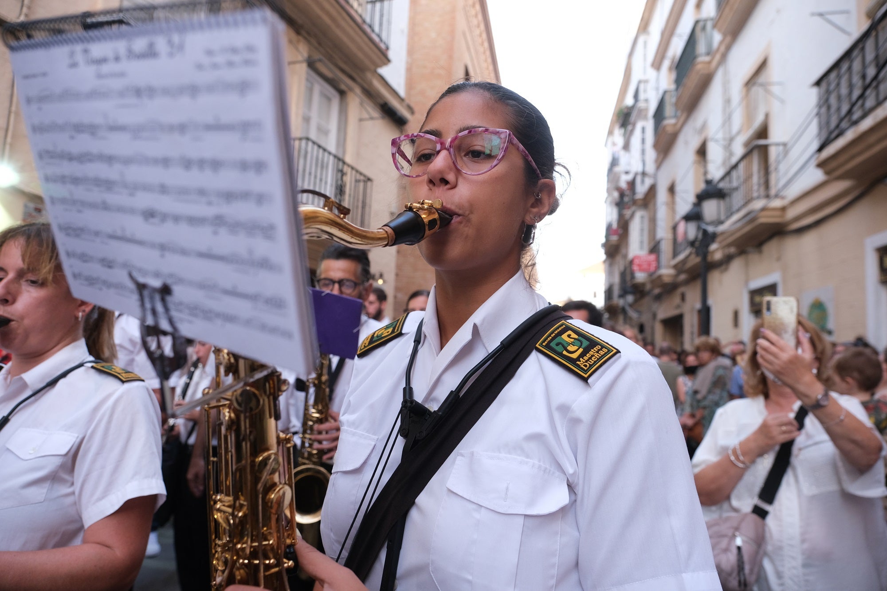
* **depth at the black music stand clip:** 589 millimetres
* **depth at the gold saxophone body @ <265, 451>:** 704 millimetres
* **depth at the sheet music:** 478 millimetres
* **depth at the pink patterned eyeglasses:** 832 millimetres
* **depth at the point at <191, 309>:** 512 millimetres
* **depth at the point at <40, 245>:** 954 millimetres
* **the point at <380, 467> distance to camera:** 829 millimetres
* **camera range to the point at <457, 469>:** 741 millimetres
